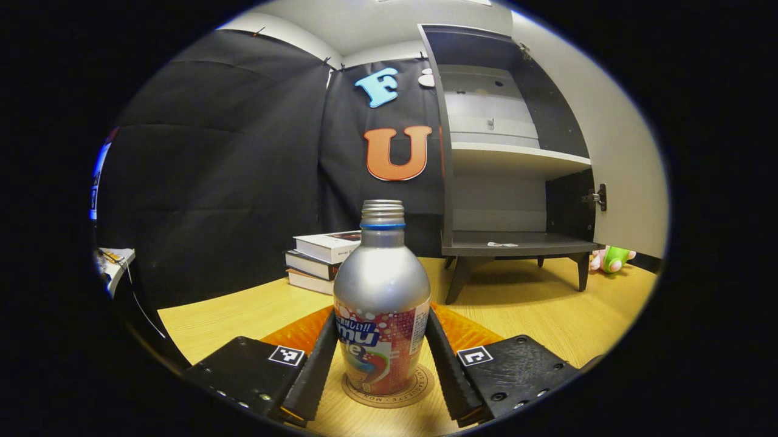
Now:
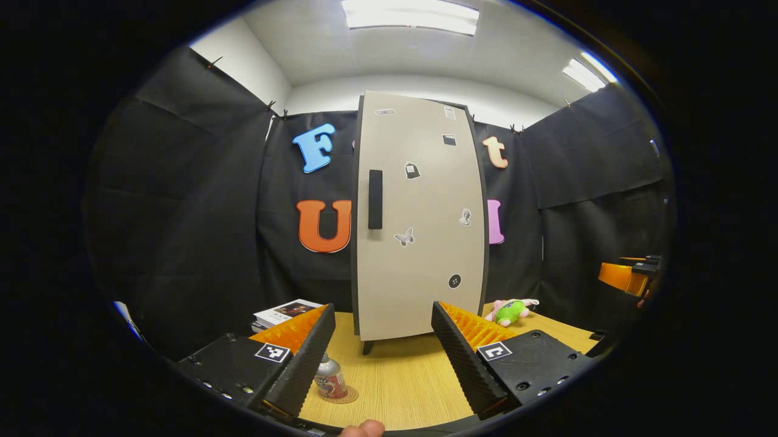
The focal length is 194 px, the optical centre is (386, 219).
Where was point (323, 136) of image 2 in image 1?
[386, 77]
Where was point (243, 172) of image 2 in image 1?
[303, 109]
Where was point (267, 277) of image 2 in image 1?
[326, 214]
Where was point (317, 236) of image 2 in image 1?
[388, 163]
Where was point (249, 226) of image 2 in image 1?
[310, 159]
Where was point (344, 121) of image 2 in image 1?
[405, 65]
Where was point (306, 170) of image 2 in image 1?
[372, 105]
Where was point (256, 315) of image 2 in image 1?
[302, 240]
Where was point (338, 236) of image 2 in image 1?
[413, 161]
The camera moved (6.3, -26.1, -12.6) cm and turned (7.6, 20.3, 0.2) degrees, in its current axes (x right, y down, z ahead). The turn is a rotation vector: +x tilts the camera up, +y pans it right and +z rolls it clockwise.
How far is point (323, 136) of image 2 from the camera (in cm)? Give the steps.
In image 1: (386, 77)
Lens distortion: too large to triangulate
Depth by eye: about 104.5 cm
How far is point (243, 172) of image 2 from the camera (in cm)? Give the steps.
In image 1: (303, 109)
Lens distortion: too large to triangulate
Depth by eye: about 78.7 cm
